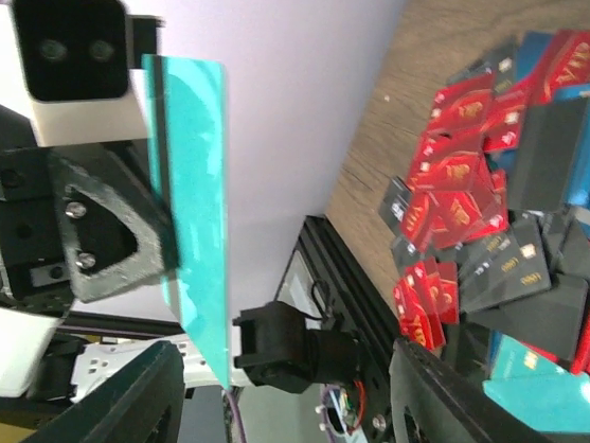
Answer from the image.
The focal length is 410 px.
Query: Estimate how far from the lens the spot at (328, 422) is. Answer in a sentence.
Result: I'd estimate 21.3 inches.
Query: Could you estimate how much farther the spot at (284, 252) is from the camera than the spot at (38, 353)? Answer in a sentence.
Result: Depth difference is 16.5 inches.
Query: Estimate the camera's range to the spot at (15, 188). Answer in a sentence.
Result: I'd say 6.4 inches.
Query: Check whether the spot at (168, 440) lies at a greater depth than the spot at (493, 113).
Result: no
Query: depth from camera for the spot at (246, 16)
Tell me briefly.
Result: About 23.0 inches.
